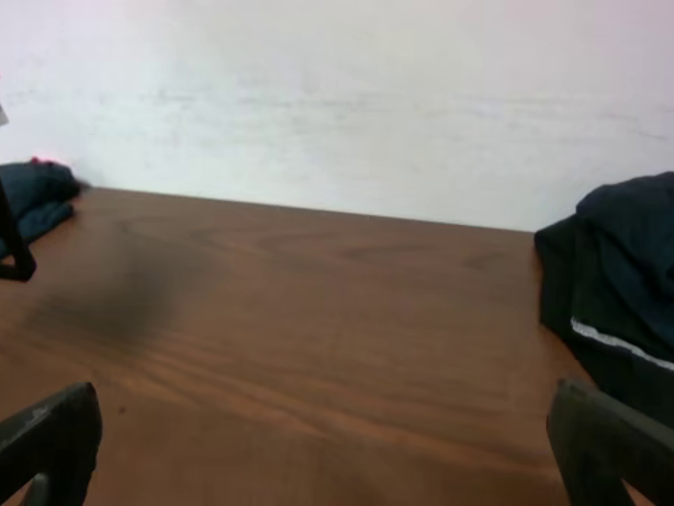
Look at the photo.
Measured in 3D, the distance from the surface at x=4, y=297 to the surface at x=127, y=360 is 18.6 centimetres.
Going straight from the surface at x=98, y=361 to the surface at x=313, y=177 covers 34.7 centimetres.
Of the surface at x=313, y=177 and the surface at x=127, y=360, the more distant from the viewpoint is the surface at x=313, y=177.
